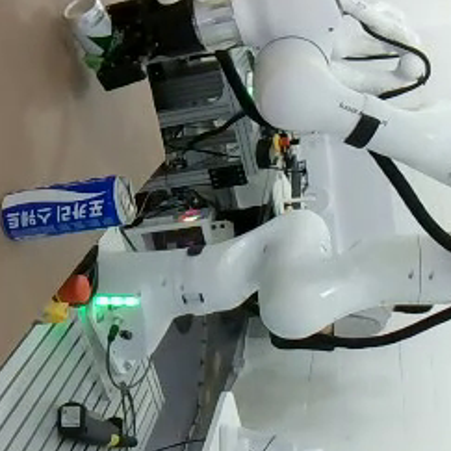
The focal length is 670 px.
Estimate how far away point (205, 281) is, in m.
1.253
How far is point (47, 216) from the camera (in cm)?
69.0
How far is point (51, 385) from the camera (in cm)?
103.1
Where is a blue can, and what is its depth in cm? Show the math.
Position in the image: (90, 205)
Endpoints: (63, 185), (71, 232)
Span in the image = √((71 - 63)² + (232 - 185)²) = 48 px
True span ≈ 5.0 cm
Distance from the camera = focal length · true span / span in the image = 670 · 5.0 / 48 = 69.8 cm
